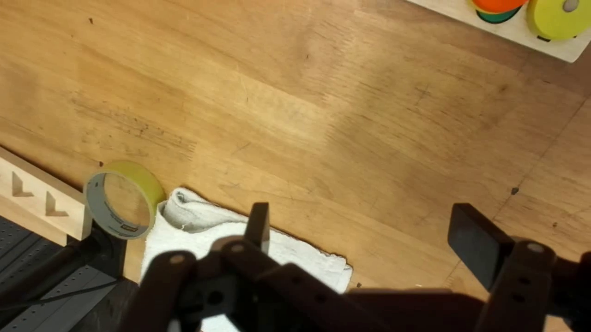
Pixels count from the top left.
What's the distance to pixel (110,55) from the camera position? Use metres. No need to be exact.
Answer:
0.31 m.
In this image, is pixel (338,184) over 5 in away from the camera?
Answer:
Yes.
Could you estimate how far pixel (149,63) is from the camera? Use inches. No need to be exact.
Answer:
12 in.
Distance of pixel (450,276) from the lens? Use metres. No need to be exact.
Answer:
0.31 m.
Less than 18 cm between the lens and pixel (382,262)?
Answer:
No.
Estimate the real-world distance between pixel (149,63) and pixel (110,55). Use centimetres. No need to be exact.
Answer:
4 cm.
